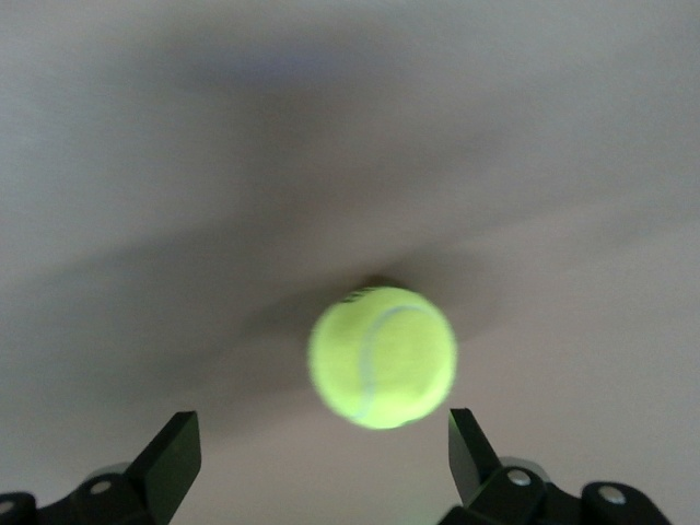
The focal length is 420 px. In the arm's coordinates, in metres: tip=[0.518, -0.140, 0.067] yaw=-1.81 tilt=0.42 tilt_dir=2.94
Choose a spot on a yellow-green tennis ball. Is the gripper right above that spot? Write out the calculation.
Yellow-green tennis ball: pixel (383, 345)
Spot straight below the gripper: (326, 358)
Gap right in the picture: about 0.025 m
Gap up in the picture: about 0.010 m
Picture right, in the arm's axes = (cos(yaw), sin(yaw)) = (cos(-1.81), sin(-1.81)) = (-0.237, -0.972)
Picture up, in the arm's axes = (-sin(yaw), cos(yaw)) = (0.972, -0.237)
Move = gap right * picture right + gap up * picture up = 0.025 * (-0.237, -0.972) + 0.010 * (0.972, -0.237) = (0.004, -0.027) m
Goal = tip + move = (0.518, -0.140) + (0.004, -0.027) = (0.522, -0.167) m
Length of the move = sqrt(0.004^2 + (-0.027)^2) = 0.027 m
Lined up (within 0.02 m)? 0.027 >= 0.02, so no
